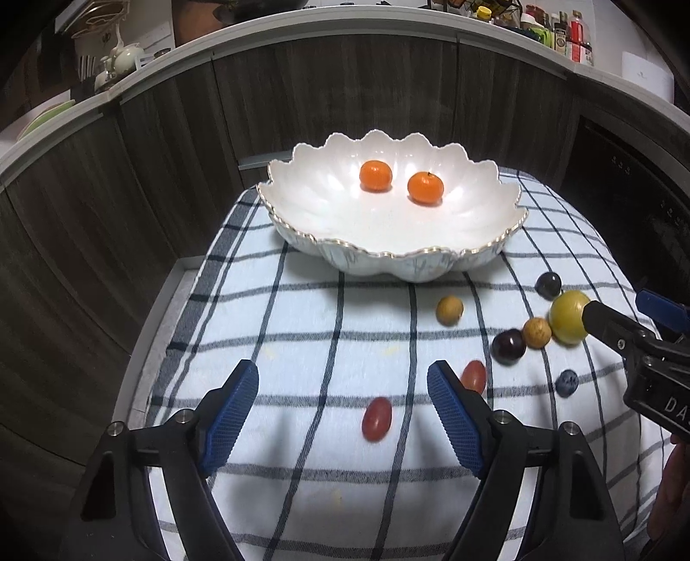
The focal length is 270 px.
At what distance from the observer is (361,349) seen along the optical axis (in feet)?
0.65

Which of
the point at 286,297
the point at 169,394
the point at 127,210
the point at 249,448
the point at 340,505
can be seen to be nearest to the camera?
the point at 340,505

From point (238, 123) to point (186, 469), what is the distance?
740 millimetres

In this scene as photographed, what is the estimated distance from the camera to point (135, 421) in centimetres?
57.7

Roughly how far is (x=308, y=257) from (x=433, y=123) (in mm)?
555

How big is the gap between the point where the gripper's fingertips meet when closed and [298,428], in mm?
68

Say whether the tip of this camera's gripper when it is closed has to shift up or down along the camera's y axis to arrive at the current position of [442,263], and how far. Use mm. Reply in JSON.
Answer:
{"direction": "up", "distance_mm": 56}

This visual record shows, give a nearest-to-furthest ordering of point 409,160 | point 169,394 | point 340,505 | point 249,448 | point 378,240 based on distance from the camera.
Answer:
point 340,505 < point 249,448 < point 169,394 < point 378,240 < point 409,160

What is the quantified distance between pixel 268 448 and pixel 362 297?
0.470ft

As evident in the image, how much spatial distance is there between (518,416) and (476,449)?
0.423 ft

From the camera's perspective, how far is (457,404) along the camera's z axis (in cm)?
8.1

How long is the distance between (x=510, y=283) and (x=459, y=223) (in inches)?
3.81

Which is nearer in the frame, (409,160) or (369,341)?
(369,341)

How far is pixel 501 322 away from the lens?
0.20m

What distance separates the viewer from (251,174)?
672 millimetres

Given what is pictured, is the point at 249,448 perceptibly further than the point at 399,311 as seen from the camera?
No

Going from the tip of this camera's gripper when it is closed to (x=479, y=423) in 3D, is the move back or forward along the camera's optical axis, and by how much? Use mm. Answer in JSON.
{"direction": "back", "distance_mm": 62}

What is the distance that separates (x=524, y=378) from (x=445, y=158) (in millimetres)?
301

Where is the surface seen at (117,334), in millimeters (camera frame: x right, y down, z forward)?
(-680, 122, 580)

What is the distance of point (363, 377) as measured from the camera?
0.598 feet

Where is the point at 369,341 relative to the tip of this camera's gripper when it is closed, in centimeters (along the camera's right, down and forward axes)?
(2.1, 0.2, 7.0)

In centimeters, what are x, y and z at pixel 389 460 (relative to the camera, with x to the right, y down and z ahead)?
(3.0, 10.4, 14.1)

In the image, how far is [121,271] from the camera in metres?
0.61

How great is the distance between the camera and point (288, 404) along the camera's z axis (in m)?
0.17

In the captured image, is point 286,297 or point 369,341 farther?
point 286,297

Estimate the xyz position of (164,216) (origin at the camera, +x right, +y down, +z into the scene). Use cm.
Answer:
(-63.3, -27.7, 76.2)

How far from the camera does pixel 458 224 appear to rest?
283mm
